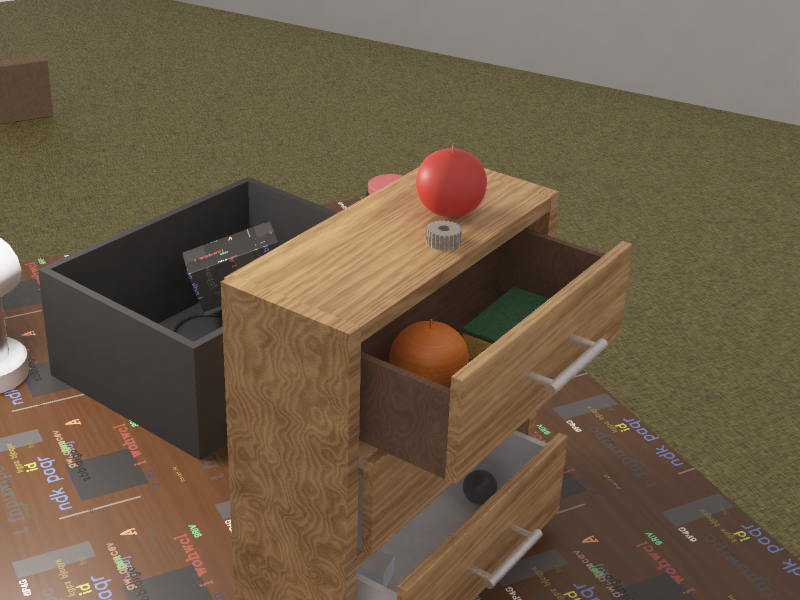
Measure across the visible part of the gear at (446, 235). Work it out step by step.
True size ≈ 3.5 cm
Endpoints: (426, 235), (461, 235)
Size in the image = 461 − 426 = 35 px
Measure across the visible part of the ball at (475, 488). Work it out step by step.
True size ≈ 4.1 cm
Endpoints: (466, 497), (491, 474)
Size in the image = √((491 − 466)² + (497 − 474)²) = 34 px
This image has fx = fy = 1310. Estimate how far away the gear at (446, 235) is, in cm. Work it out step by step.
Depth = focal length × true size ÷ size in the image = 1310 × 3.5 ÷ 35 = 131.0 cm
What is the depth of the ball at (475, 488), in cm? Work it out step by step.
Depth = focal length × true size ÷ size in the image = 1310 × 4.1 ÷ 34 = 158.0 cm
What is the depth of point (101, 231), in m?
4.041
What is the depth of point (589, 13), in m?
5.156
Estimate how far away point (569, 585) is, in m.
1.499
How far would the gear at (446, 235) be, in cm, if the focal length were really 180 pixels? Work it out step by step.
Depth = focal length × true size ÷ size in the image = 180 × 3.5 ÷ 35 = 18.0 cm
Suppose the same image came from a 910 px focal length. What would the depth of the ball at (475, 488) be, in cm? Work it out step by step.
Depth = focal length × true size ÷ size in the image = 910 × 4.1 ÷ 34 = 109.7 cm
